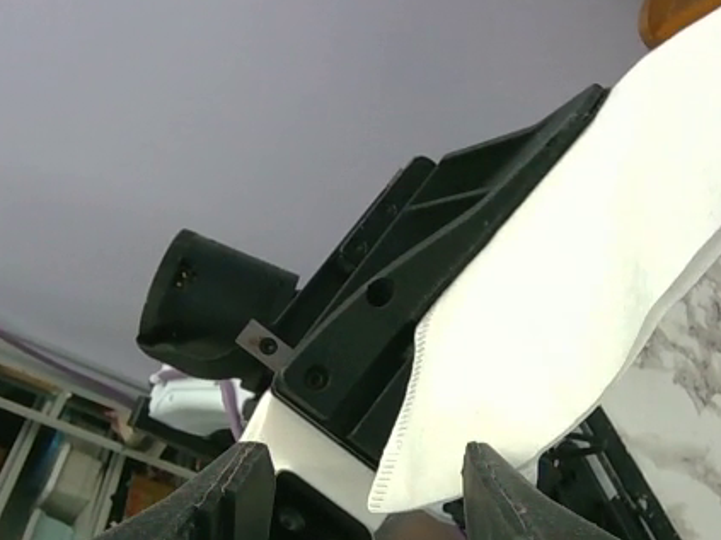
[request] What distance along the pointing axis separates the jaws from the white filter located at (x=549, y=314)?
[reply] 3.8 centimeters
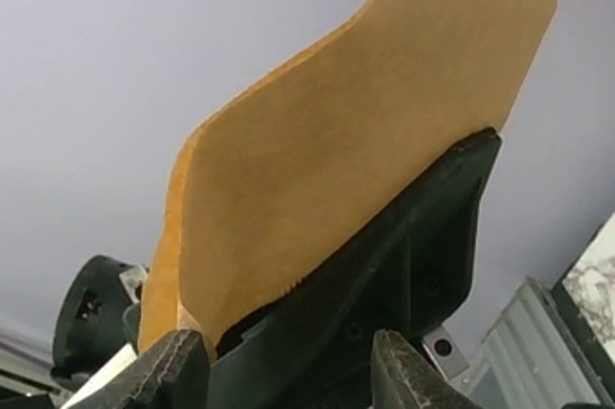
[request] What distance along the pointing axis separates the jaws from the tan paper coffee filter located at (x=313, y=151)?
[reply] 3.7 centimeters
